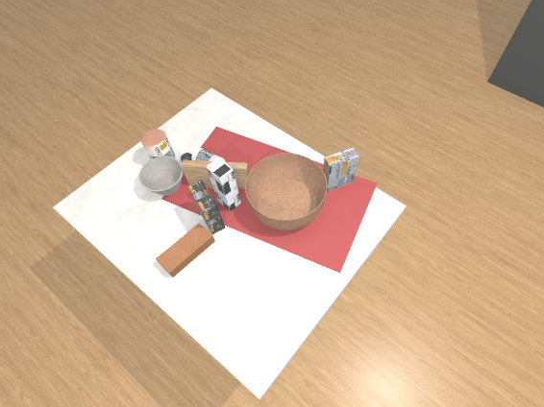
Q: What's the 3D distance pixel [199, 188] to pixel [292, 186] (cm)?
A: 29
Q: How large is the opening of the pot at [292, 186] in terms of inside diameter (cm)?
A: 22
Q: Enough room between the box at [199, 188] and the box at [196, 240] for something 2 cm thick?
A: No.
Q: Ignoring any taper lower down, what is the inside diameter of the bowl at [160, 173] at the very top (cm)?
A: 12
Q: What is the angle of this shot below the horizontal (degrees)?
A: 58
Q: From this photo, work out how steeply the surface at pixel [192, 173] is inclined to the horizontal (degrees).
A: 90
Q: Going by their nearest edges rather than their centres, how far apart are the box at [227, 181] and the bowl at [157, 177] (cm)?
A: 11
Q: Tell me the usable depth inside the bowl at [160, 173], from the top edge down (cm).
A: 6
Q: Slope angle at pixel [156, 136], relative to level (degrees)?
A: 0
